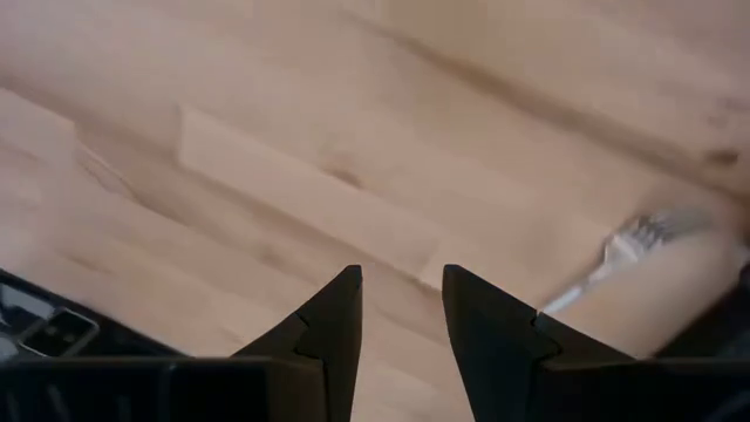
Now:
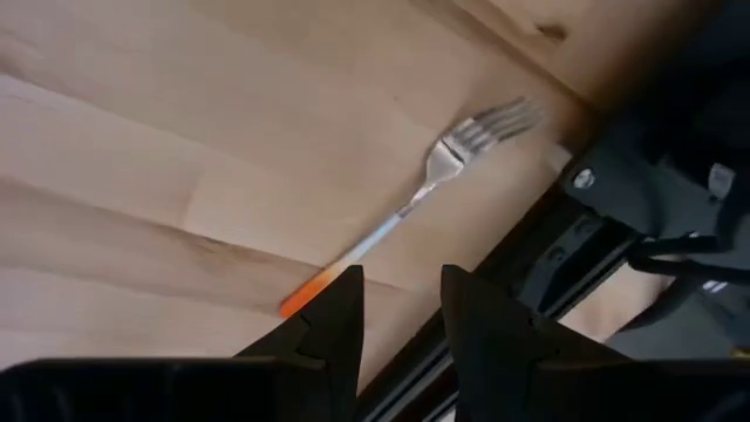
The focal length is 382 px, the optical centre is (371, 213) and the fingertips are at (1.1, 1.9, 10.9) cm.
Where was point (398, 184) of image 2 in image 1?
[580, 264]
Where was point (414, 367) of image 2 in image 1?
out of view
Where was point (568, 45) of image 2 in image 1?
[741, 166]
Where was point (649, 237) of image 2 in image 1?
out of view
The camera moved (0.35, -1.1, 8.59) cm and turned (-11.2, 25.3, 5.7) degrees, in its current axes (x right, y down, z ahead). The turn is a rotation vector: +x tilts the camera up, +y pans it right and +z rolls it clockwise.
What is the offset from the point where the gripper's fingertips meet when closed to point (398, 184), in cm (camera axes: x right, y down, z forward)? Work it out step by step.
Same point in image 1: (580, 264)
Lens distortion: small
Without the rotation = (580, 264) rotated by (11.2, -25.3, -5.7) degrees = (393, 176)
Shift in y = 176 - 184 = -8 px, too small to triangulate
Estimated depth ≈ 18.0 cm
Right of the camera = (x - centre x) × depth / focal length = (398 - 371) × 18.0 / 382 = 1.3 cm
Down from the camera = (y - centre y) × depth / focal length = (184 - 213) × 18.0 / 382 = -1.4 cm
From the fingertips = (right, down, depth) - fingertips = (1.3, -1.4, 18.0) - (1.1, 1.9, 10.9) = (0.2, -3.3, 7.1) cm
Between the fingers? no
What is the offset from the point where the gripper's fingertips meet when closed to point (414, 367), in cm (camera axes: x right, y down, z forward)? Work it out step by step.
Same point in image 1: out of view, so can't triangulate
Estimated depth ≈ 26.1 cm
Right of the camera = (x - centre x) × depth / focal length = (414 - 371) × 26.1 / 382 = 2.9 cm
Down from the camera = (y - centre y) × depth / focal length = (367 - 213) × 26.1 / 382 = 10.5 cm
From the fingertips = (right, down, depth) - fingertips = (2.9, 10.5, 26.1) - (1.1, 1.9, 10.9) = (1.8, 8.6, 15.2) cm
Between the fingers? no
